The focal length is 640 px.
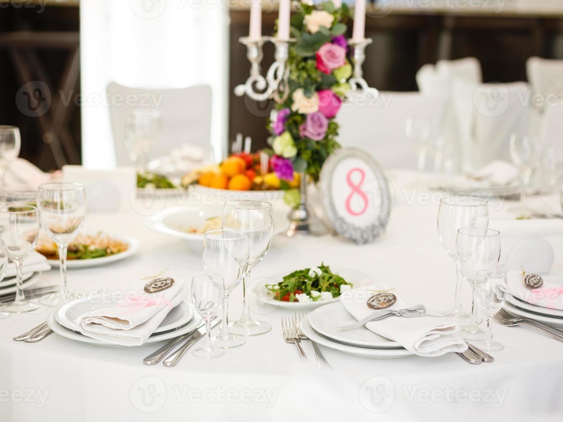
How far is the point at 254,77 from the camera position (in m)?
1.86

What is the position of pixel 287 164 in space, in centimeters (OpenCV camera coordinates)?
(2, -13, 178)

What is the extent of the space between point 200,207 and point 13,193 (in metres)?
0.63

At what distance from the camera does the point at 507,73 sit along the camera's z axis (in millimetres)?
6451

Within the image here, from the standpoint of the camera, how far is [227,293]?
1.09 metres

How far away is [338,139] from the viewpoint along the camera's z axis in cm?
308

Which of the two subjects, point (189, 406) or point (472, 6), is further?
point (472, 6)

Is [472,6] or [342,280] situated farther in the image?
[472,6]

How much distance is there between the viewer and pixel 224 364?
102cm

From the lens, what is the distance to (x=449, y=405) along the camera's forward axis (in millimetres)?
1004

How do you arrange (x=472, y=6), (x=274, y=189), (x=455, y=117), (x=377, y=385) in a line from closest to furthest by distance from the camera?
1. (x=377, y=385)
2. (x=274, y=189)
3. (x=455, y=117)
4. (x=472, y=6)

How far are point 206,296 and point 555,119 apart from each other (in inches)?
93.4

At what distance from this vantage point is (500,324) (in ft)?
3.94

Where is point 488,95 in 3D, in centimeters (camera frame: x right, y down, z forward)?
(121, -67, 373)

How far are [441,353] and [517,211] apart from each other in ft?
3.63

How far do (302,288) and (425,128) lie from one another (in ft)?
4.24

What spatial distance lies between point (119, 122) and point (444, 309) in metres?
2.21

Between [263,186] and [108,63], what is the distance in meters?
3.94

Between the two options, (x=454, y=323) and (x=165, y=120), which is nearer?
(x=454, y=323)

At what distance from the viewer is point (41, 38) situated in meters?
5.22

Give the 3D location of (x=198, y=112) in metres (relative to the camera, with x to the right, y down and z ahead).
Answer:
(-0.43, -0.51, 3.29)

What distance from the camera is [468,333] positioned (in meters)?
1.15

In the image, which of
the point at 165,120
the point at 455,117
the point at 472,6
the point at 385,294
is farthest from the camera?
the point at 472,6
